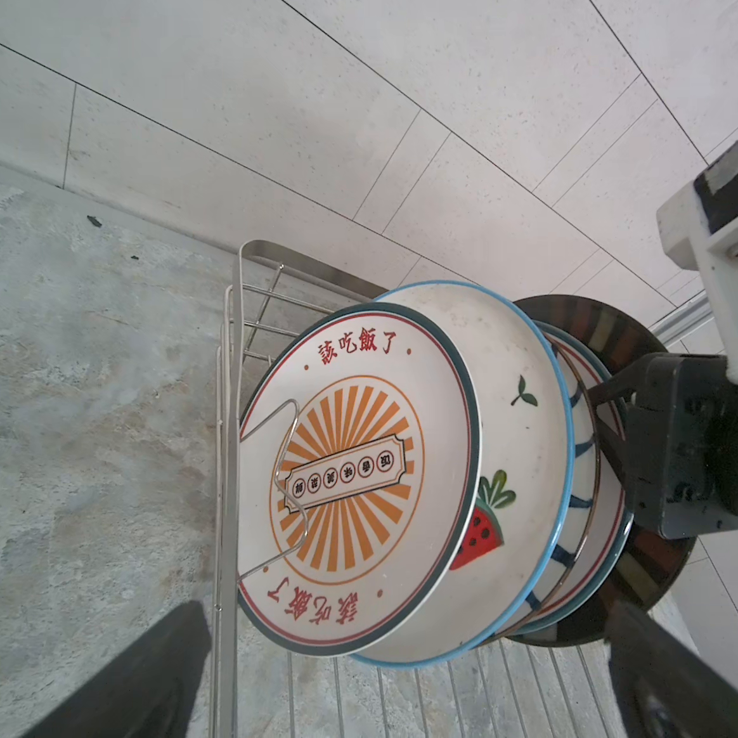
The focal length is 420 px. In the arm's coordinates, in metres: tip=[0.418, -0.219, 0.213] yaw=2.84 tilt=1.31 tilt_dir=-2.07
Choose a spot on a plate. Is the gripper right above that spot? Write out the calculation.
Plate: at (381, 464)
Going straight down, the gripper lands at: (240, 706)
Error right in the picture ~ 0.046 m
Error up in the picture ~ 0.103 m
Picture right, in the arm's axes = (cos(yaw), sin(yaw)) = (cos(2.84), sin(2.84)) = (-0.955, 0.297)
Picture up, in the arm's axes = (-sin(yaw), cos(yaw)) = (-0.297, -0.955)
Move = error right * picture right + error up * picture up = 0.046 * (-0.955, 0.297) + 0.103 * (-0.297, -0.955) = (-0.075, -0.085) m
Target = tip + move = (0.418, -0.219) + (-0.075, -0.085) = (0.343, -0.304) m
Distance to move = sqrt((-0.075)**2 + (-0.085)**2) = 0.113 m
Lined up (within 0.02 m)? 0.113 >= 0.02, so no
